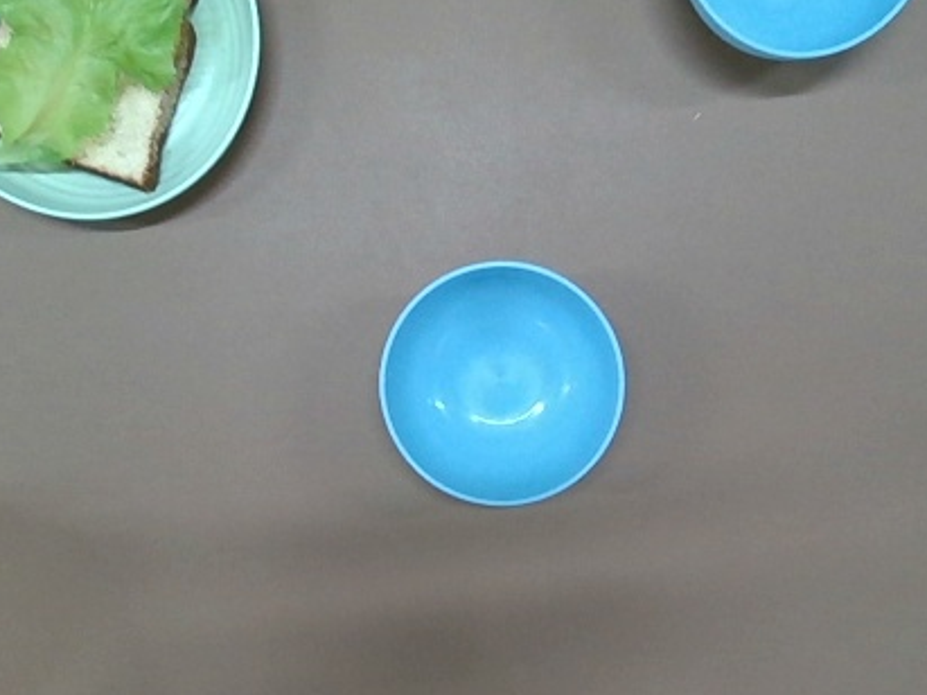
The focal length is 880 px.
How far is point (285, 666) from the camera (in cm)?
56.0
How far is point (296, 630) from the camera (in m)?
0.56
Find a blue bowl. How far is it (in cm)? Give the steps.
Location: (501, 373)
Endpoints: (380, 384), (623, 384)
Apparent size = 623 - 380 = 243 px
True size ≈ 14.0 cm
Distance = focal length * true size / apparent size = 880 * 14.0 / 243 = 50.7 cm
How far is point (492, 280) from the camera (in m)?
0.50
